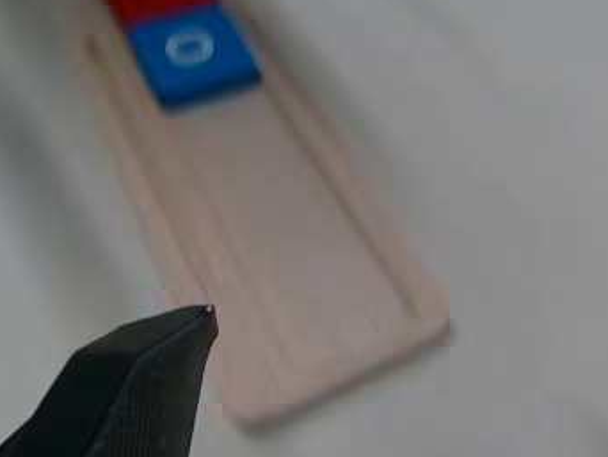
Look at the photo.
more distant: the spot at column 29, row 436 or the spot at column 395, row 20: The spot at column 395, row 20
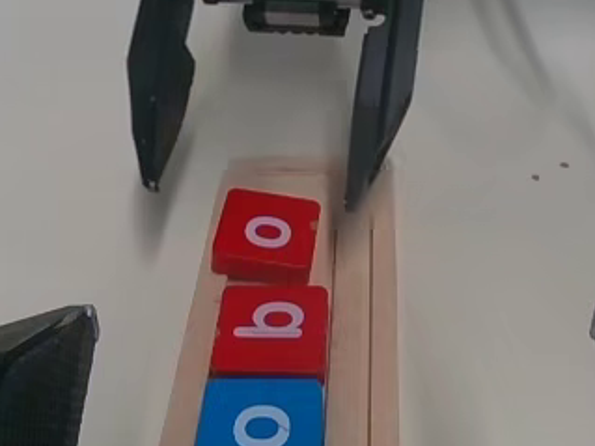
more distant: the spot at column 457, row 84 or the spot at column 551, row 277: The spot at column 457, row 84
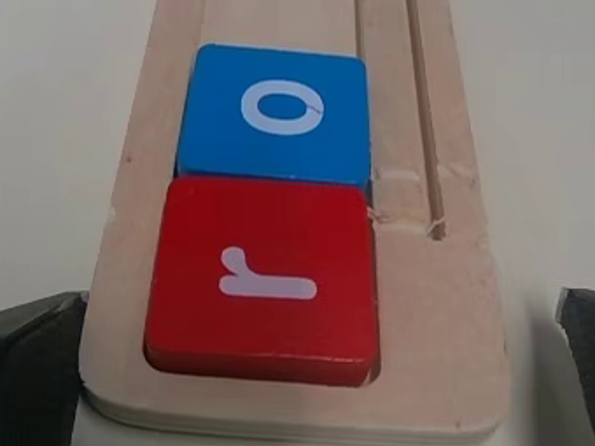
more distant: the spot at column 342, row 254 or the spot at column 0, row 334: The spot at column 342, row 254
